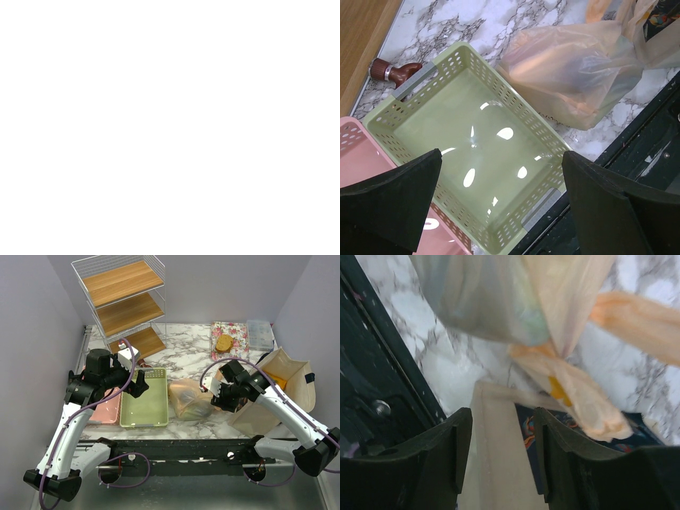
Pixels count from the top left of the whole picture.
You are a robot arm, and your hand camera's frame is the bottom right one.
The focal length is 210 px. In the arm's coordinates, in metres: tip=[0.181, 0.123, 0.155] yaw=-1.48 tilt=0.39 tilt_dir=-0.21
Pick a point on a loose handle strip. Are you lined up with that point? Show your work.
Loose handle strip: at (637, 324)
Going straight down, the gripper lands at: (493, 345)
Error right in the image: about 0.111 m
Error up in the image: about 0.051 m
Image right, in the arm's axes = (cos(yaw), sin(yaw)) = (cos(-1.48), sin(-1.48)) = (0.091, -0.996)
Image up, in the arm's axes = (-sin(yaw), cos(yaw)) = (0.996, 0.091)
Move = error right * image right + error up * image up = 0.111 * (0.091, -0.996) + 0.051 * (0.996, 0.091) = (0.061, -0.106) m
Goal = tip + move = (0.181, 0.123) + (0.061, -0.106) = (0.242, 0.017) m
Distance to move = sqrt(0.061^2 + (-0.106)^2) = 0.122 m
Lined up (within 0.02 m)? 0.122 >= 0.02, so no
